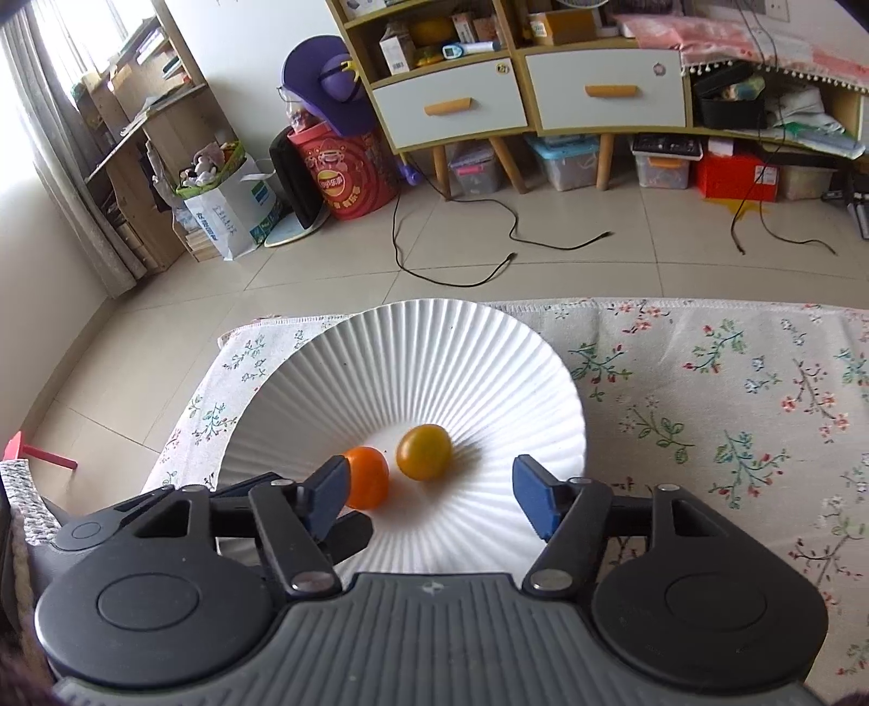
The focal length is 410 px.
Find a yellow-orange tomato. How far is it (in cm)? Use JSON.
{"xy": [423, 452], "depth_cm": 20.1}
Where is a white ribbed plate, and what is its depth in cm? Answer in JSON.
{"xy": [460, 366], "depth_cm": 23.2}
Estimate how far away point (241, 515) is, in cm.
8.0
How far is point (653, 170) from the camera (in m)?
0.808
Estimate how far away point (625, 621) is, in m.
0.044
